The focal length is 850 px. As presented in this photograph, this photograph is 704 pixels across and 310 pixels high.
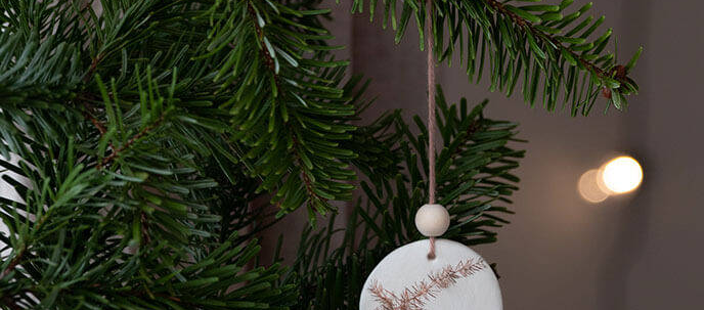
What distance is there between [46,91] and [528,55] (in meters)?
0.21

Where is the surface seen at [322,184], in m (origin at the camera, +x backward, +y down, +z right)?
(-0.37, 0.01, -0.01)

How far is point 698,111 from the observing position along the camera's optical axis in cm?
116

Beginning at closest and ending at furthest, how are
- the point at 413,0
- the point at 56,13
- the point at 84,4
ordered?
the point at 413,0, the point at 56,13, the point at 84,4

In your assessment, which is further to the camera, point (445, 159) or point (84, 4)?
point (84, 4)

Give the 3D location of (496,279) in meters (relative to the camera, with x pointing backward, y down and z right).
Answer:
(-0.46, 0.07, 0.08)

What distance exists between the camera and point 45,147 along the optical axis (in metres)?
0.36

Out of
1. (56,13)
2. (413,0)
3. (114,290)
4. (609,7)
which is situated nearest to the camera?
(114,290)

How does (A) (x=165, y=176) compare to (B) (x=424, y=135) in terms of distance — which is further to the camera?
(B) (x=424, y=135)

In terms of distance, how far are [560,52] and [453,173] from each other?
5.0 inches

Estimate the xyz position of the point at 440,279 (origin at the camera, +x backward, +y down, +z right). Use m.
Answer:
(-0.44, 0.06, 0.05)

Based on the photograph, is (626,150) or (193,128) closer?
(193,128)

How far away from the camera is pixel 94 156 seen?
0.39 m

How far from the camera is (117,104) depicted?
1.14 ft

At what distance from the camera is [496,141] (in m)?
0.50

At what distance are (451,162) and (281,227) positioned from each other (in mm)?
425

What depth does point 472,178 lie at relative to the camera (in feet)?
1.61

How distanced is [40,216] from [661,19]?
1.02 metres

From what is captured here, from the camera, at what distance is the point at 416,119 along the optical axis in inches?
20.0

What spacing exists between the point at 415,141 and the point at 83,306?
0.24 metres

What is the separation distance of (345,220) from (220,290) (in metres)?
0.61

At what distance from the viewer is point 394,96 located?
106 cm

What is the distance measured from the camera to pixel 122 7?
43 cm
